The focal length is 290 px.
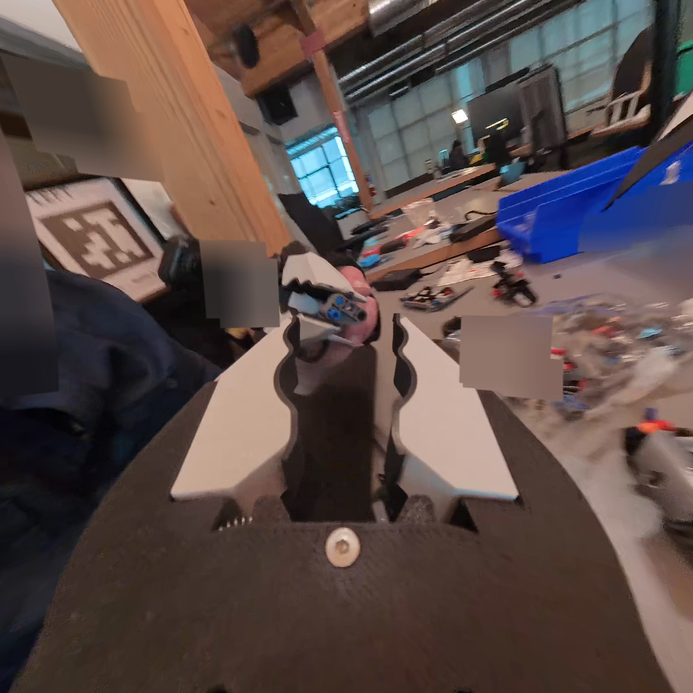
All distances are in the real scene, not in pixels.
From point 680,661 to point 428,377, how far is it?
6.98 inches

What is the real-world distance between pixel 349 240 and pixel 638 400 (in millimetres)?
1203

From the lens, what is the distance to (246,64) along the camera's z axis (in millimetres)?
4118

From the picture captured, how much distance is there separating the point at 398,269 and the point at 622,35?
769.9cm

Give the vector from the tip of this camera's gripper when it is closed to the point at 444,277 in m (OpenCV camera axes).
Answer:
(0.216, -0.138, 0.489)

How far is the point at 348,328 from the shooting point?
0.256 m

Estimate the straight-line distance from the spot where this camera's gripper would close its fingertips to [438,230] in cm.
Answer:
79.5

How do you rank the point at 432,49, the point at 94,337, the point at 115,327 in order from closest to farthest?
the point at 94,337
the point at 115,327
the point at 432,49

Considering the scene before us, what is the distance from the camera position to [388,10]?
3429mm

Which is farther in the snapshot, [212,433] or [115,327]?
[115,327]

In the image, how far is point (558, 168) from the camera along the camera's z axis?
349.0 cm

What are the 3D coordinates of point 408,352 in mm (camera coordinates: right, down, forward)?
(23, 2, 106)

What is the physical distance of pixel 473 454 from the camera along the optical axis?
70mm

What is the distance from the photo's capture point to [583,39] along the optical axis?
191.91 inches

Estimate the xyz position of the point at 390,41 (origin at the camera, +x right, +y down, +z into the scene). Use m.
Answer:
(0.684, -4.757, 4.537)

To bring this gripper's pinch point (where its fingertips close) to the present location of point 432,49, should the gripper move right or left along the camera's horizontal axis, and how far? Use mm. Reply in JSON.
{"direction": "right", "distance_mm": 1455}

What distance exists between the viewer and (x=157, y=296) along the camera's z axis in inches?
29.24

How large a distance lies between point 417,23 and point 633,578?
655.8 cm

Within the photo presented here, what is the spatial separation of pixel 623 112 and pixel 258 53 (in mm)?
4551

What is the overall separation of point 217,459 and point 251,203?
0.722 m

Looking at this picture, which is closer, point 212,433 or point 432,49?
point 212,433

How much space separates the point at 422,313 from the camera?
53.1cm

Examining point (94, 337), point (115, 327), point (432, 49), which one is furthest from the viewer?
point (432, 49)

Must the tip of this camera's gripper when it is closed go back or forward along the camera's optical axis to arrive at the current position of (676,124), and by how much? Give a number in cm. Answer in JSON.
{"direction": "forward", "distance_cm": 18.5}

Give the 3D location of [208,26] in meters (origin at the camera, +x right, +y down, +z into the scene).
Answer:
(-1.703, -3.931, 3.576)

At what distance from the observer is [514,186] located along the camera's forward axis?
1145 millimetres

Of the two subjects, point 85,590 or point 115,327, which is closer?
point 85,590
